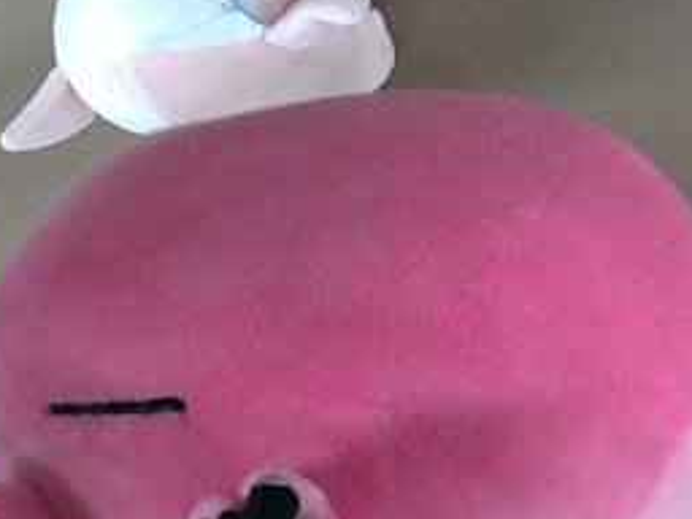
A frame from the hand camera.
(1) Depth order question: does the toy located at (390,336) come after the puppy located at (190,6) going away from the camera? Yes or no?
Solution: no
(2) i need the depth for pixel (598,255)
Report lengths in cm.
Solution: 19.9 cm
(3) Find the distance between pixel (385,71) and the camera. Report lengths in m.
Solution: 0.535 m
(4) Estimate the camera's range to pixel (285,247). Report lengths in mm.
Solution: 197 mm
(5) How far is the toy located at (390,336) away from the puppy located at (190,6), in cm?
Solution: 23.6 cm
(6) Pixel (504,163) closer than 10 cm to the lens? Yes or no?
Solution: no
